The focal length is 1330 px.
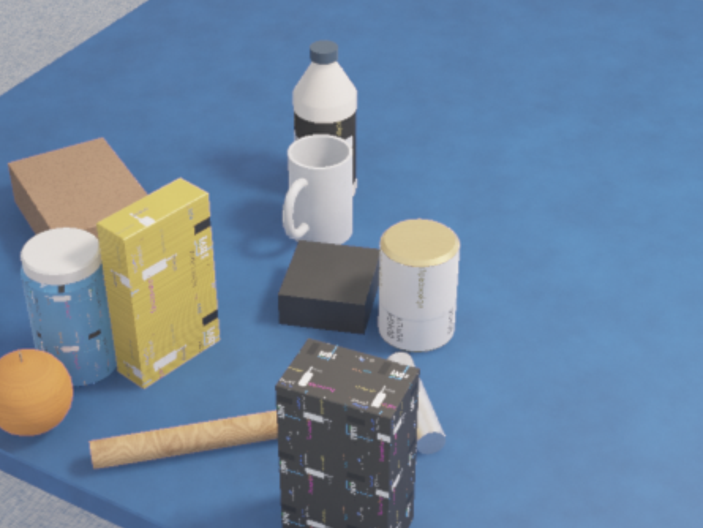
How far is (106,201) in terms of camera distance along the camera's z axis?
1.402 meters

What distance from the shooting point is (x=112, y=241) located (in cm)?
115.2

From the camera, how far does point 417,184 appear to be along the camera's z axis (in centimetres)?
152.3

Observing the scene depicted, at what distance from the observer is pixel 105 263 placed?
3.873 feet

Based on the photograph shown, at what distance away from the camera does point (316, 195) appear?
1.383m

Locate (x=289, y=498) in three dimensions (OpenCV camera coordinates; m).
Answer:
(-0.050, 0.189, 1.062)

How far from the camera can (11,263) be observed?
1401mm

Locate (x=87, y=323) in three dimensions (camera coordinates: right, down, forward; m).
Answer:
(-0.239, 0.054, 1.198)

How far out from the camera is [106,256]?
3.849ft

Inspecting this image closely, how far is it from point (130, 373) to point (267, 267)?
0.216m

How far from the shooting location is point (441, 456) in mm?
1170

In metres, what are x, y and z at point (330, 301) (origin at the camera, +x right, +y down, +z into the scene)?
(-0.020, 0.036, 1.288)

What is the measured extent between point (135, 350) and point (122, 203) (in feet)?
0.775

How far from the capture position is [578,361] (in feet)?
4.180
